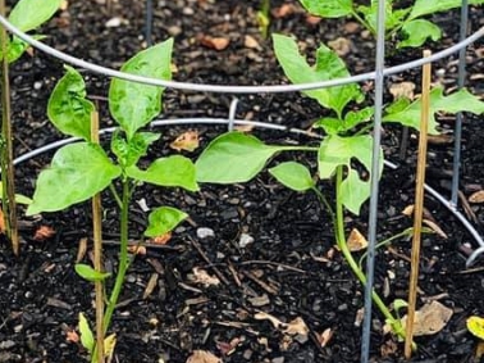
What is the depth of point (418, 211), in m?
1.38
